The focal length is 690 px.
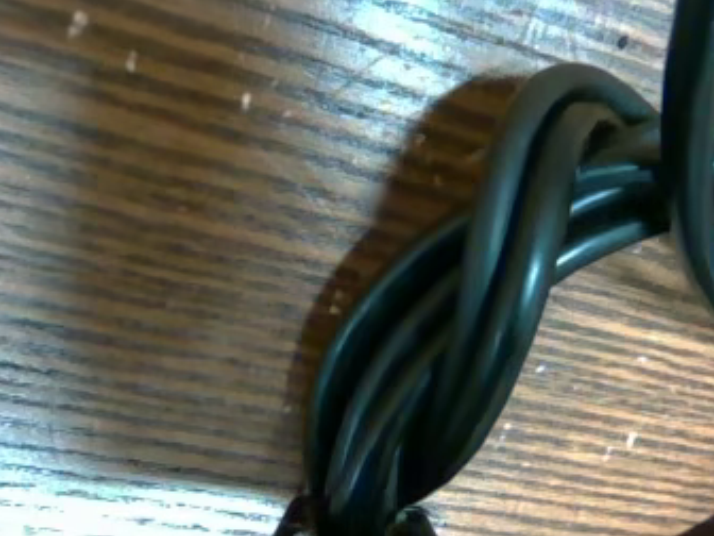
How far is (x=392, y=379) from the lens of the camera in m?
0.089

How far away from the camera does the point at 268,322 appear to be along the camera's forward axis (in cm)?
9.4

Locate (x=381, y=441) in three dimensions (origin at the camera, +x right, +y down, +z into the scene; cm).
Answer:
(0.3, 2.2, 8.9)

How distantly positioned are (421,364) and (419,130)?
0.098ft

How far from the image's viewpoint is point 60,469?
95 millimetres

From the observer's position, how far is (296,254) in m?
0.091

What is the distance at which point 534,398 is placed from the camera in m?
0.104

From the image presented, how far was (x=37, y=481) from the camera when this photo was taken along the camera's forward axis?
0.095 m

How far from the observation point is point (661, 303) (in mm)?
103

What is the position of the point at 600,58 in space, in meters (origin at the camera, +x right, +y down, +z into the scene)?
(0.032, -0.027, 0.090)

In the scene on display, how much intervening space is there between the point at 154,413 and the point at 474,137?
0.057 metres

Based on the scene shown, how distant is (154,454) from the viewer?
0.317ft

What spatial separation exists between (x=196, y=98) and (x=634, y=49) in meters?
0.057

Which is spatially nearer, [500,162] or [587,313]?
[500,162]

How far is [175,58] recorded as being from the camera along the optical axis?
82 millimetres

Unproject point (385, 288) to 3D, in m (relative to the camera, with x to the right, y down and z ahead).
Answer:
(0.004, 0.003, 0.091)

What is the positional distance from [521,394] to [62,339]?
0.214 feet

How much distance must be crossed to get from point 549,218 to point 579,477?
0.053 meters

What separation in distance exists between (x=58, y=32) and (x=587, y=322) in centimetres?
7.9
